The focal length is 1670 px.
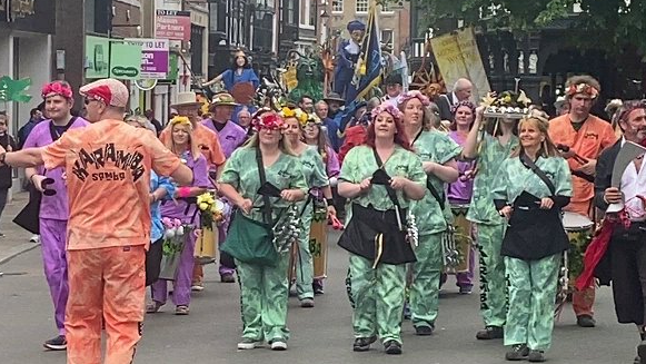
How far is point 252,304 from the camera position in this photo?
12293mm

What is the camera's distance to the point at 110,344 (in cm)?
917

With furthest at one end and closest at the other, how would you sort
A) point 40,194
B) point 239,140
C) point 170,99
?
1. point 170,99
2. point 239,140
3. point 40,194

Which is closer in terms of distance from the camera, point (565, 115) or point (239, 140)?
point (565, 115)

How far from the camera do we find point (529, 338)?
38.2 feet

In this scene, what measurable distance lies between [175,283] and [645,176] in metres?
4.84

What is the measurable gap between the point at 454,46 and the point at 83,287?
69.2ft

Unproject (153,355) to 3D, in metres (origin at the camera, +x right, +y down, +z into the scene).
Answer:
(-1.20, 1.24, 11.88)

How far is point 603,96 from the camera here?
1581 inches

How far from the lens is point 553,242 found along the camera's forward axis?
11.6 metres

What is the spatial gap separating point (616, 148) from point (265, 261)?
2.65m

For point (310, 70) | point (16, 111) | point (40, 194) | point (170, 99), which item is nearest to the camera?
point (40, 194)

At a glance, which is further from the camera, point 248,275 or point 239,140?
point 239,140

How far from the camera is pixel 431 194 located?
43.4 ft

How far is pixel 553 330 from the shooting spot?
1299 cm

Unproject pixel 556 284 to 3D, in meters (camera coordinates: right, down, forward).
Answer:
(1.64, 0.72, 11.74)

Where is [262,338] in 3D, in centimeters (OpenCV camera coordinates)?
(-44, 116, 1234)

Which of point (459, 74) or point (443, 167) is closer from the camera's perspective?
point (443, 167)

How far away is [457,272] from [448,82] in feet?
46.3

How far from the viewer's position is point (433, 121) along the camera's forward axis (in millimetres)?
13905

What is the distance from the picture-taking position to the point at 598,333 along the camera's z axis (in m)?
13.3

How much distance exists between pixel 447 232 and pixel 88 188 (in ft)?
17.0

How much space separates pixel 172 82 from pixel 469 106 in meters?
30.0
